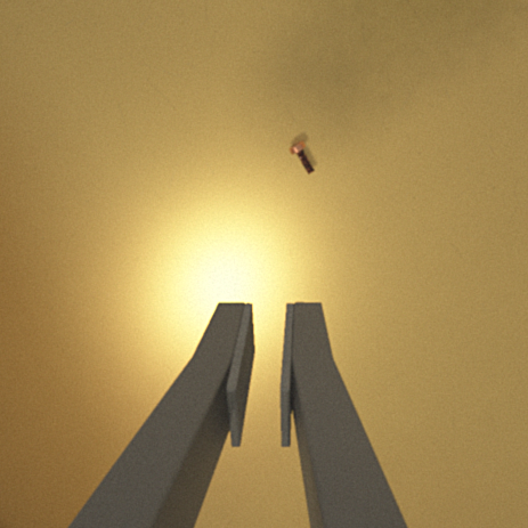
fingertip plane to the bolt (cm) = 21.2
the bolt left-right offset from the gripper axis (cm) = 0.8 right
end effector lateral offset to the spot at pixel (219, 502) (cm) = 7.9 left
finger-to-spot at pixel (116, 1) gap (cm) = 26.6
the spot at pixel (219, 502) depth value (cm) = 49.6
